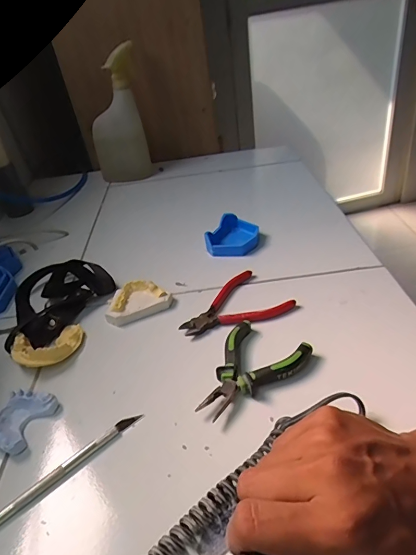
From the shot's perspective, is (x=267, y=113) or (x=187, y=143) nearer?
(x=187, y=143)

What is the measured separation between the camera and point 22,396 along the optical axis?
365 millimetres

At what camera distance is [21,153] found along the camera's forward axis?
83.2 cm

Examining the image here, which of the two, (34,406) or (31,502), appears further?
(34,406)

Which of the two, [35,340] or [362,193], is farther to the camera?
[362,193]

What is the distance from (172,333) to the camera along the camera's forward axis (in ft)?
1.41

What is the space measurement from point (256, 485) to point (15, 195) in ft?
2.15

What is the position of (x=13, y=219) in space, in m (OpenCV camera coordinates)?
(-0.352, -0.105, 0.725)

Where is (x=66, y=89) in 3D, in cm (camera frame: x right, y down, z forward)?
(-27.5, -36.5, 77.9)

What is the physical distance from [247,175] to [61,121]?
1.296 feet

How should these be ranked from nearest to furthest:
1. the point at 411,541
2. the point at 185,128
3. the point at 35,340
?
the point at 411,541 → the point at 35,340 → the point at 185,128

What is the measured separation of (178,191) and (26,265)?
357mm

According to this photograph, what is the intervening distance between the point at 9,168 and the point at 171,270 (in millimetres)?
395

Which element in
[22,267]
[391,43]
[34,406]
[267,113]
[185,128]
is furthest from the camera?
[267,113]

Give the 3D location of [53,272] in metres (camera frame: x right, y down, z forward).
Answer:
(-0.206, -0.007, 0.535)

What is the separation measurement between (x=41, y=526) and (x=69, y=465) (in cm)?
4.3

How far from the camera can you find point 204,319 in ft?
1.42

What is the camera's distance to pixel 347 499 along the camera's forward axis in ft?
0.67

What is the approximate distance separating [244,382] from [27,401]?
0.20 m

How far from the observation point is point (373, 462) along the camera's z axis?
0.735 ft

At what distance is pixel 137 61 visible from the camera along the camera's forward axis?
2.461 ft

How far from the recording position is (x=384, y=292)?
0.44 meters

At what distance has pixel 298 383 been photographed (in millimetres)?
360
